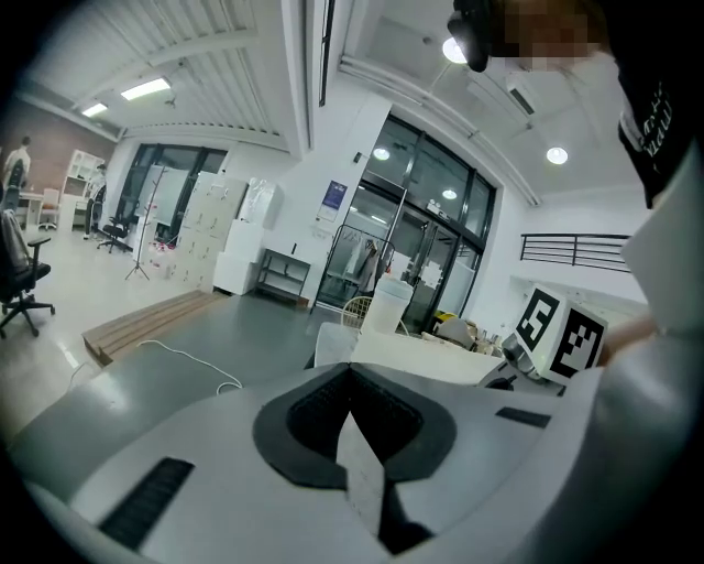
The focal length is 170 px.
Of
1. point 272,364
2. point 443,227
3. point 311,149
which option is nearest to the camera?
point 272,364

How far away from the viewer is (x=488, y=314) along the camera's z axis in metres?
3.526

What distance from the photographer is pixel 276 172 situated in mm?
2319

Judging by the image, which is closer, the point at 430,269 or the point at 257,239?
the point at 257,239

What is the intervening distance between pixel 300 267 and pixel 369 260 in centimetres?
108.4

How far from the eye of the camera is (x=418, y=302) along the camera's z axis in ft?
11.268

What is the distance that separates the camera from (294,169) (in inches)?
92.88

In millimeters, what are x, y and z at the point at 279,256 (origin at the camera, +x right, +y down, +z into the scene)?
(-963, -394, 2257)

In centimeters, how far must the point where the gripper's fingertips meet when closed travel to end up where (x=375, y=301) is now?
28.6

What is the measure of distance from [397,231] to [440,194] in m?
1.473

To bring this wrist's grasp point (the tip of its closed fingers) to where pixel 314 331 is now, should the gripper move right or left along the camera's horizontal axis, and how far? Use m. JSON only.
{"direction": "left", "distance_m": 0.412}

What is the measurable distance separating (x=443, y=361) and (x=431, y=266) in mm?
3536

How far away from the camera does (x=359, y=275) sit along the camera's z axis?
9.545ft

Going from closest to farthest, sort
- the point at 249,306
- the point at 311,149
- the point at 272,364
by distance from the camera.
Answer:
the point at 272,364, the point at 249,306, the point at 311,149

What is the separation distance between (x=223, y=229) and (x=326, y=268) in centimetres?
167.5

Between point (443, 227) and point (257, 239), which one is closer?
point (257, 239)

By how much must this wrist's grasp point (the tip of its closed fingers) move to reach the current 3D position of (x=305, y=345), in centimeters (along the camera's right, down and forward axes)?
(-42.4, 55.1, 144.2)

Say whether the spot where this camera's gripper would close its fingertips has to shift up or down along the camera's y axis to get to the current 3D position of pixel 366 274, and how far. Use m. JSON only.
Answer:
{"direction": "up", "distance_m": 0.194}

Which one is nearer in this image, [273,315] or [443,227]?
[273,315]

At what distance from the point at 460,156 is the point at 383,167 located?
218.4cm

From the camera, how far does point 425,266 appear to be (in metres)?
3.319

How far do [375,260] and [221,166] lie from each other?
3133mm

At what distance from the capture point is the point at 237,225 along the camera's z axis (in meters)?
1.960

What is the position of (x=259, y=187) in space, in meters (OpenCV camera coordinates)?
(-1.268, -1.375, 2.030)

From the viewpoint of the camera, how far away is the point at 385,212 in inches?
118.54

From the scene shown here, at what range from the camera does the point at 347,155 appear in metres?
2.459

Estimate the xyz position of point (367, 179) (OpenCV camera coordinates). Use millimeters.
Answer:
(374, -1939, 2773)
